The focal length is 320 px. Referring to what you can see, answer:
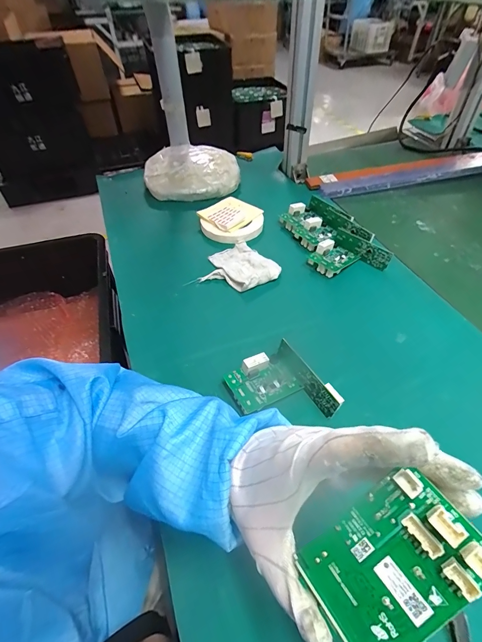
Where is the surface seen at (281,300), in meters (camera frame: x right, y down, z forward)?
(0.060, -0.030, 0.474)

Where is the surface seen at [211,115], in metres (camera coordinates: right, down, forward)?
(-0.177, -1.254, 1.964)

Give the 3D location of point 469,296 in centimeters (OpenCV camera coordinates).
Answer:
(35.0, -3.8, 49.4)

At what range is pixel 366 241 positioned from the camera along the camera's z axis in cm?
52.0

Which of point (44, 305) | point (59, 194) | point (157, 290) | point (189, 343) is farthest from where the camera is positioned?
point (59, 194)

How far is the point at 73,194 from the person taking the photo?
2.07 meters

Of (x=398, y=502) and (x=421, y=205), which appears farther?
(x=421, y=205)

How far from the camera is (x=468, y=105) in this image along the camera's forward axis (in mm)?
731

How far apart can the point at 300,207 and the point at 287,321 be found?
26.3cm

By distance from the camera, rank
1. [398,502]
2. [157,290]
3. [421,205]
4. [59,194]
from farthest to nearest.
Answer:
[59,194] → [421,205] → [157,290] → [398,502]

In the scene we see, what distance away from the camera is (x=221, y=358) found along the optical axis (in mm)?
434

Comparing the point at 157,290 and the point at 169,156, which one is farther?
the point at 169,156

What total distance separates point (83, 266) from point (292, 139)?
563mm

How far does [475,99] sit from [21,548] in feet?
3.51

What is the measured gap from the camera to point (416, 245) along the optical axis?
57.3 cm

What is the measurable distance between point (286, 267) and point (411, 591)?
43.3 cm

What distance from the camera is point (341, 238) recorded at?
0.54 meters

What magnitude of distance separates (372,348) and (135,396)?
0.30 metres

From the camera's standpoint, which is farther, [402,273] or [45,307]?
[45,307]

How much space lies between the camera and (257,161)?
2.561 feet

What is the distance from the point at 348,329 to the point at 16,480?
383mm

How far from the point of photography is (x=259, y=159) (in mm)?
784

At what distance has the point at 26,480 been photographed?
0.743 feet
